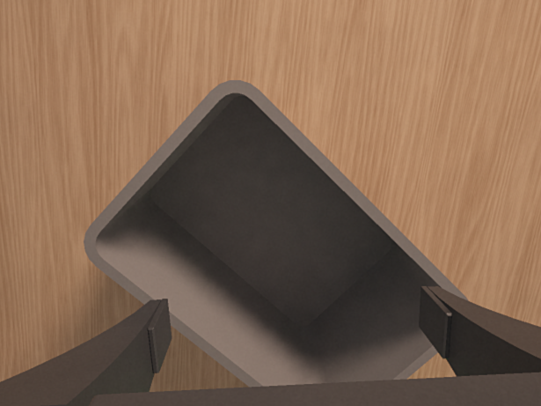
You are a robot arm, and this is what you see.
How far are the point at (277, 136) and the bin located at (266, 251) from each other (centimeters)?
7.0

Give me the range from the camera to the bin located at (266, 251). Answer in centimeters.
23.6

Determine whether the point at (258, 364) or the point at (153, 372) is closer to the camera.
point at (153, 372)

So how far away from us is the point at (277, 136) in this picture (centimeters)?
21.8

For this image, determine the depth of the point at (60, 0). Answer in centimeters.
19.8

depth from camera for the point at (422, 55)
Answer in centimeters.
21.4

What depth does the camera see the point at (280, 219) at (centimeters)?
23.1

